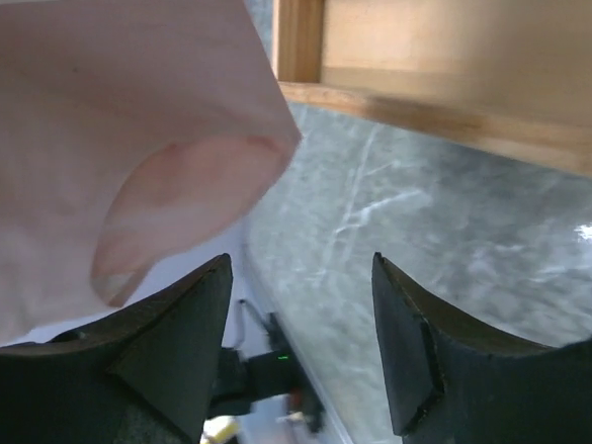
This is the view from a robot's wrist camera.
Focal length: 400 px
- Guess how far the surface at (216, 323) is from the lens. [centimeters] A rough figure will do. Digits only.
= 13
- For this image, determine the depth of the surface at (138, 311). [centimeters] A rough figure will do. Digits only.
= 9
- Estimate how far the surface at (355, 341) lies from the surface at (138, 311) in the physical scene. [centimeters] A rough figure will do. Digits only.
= 35
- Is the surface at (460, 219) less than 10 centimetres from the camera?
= No
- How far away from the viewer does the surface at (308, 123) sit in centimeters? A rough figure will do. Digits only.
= 47
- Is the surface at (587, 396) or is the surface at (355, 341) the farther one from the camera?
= surface at (355, 341)
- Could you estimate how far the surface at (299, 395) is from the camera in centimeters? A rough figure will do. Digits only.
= 58
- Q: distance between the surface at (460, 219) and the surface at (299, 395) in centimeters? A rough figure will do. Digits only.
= 42
